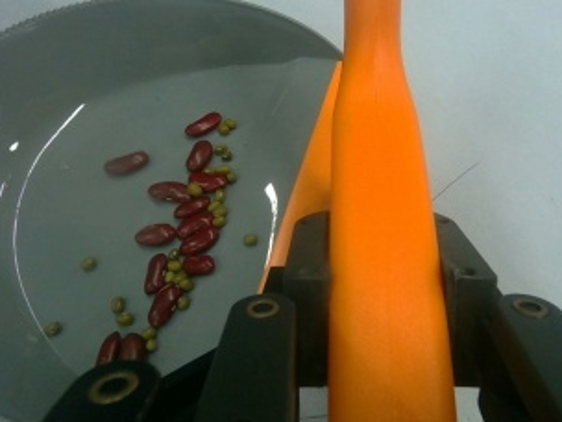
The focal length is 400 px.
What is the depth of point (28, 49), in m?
0.165
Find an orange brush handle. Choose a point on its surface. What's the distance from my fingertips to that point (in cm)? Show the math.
Where the fingertips would meet: at (367, 245), depth ≈ 11.2 cm
Orange brush handle: at (389, 352), depth ≈ 7.3 cm
Ahead = object depth − fingertip depth = 7.3 − 11.2 = -3.9 cm
Right of the fingertips ≈ 0.1 cm
Down from the fingertips ≈ 1.7 cm
Distance = √(ahead² + right² + down²) = √((-3.9)² + 0.1² + 1.7²) = 4.3 cm
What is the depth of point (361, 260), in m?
0.083
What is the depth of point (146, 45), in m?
0.187
